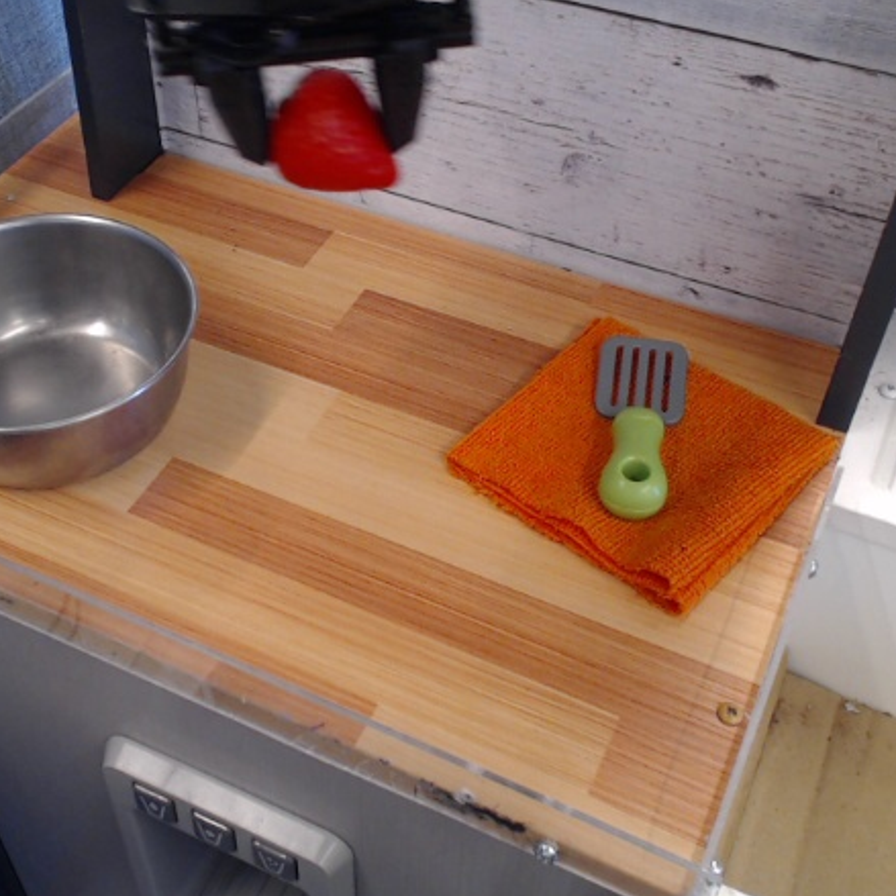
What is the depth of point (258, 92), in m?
0.41
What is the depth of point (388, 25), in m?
0.38
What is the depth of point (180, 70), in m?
0.39
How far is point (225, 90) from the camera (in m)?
0.39
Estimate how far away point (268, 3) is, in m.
0.36
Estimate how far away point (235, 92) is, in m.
0.39
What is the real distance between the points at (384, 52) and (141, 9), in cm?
7.3
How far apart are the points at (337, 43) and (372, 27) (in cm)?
1.2
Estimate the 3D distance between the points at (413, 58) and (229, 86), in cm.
5.8
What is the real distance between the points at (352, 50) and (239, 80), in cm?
3.7
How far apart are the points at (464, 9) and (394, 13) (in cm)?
2.3
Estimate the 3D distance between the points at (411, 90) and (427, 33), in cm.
1.8
